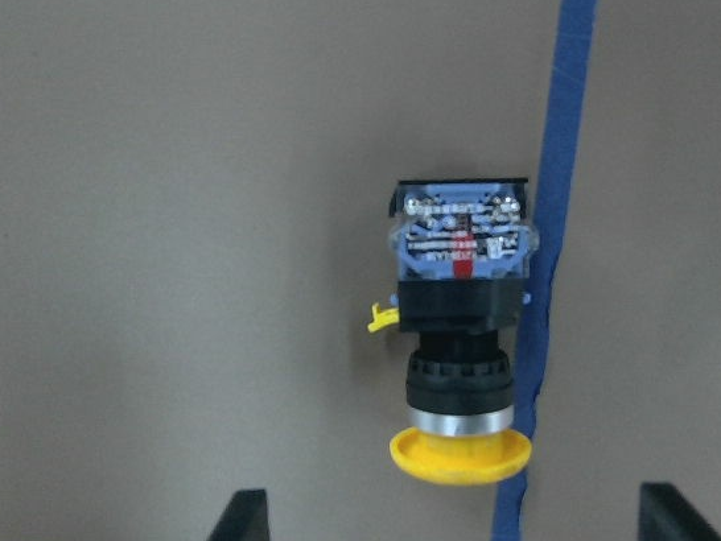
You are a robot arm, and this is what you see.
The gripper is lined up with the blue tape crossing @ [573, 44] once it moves 3.5 cm right and 12.2 cm up.
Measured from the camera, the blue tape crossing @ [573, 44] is 17.0 cm away.
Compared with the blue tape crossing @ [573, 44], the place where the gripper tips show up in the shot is lower.
